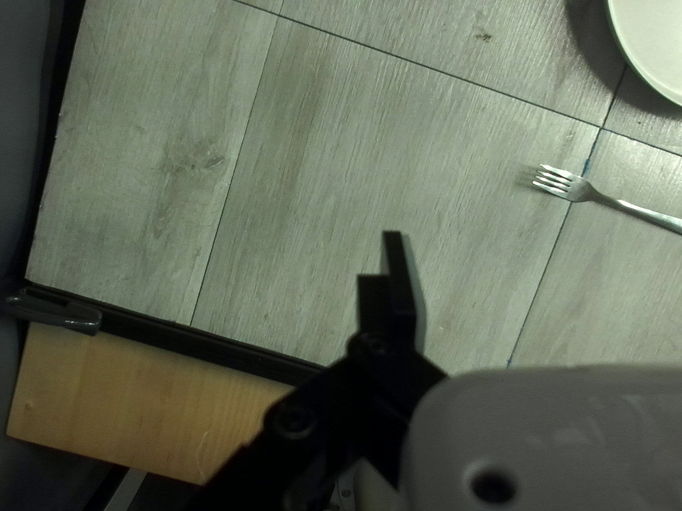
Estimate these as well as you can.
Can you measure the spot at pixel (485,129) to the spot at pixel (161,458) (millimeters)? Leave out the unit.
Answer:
445
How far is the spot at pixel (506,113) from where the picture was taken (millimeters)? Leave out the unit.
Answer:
458
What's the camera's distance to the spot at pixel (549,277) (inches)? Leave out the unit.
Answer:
19.2
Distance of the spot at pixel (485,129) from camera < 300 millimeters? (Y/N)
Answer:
N
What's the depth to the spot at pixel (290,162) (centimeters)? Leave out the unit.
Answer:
46.1
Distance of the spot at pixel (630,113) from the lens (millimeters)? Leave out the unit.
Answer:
462
